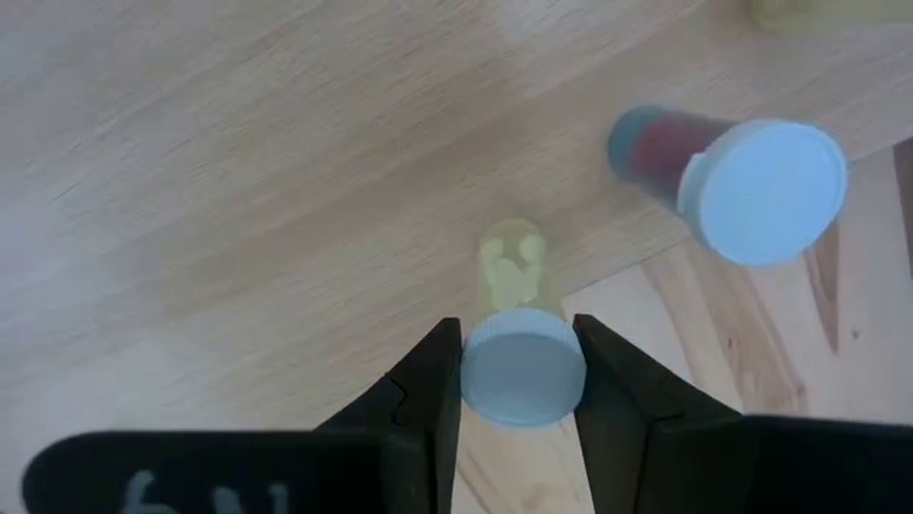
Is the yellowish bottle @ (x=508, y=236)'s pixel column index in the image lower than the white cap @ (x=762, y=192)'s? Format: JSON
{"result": "yes"}
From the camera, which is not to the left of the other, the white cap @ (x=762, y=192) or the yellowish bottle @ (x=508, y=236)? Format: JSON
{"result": "the white cap"}
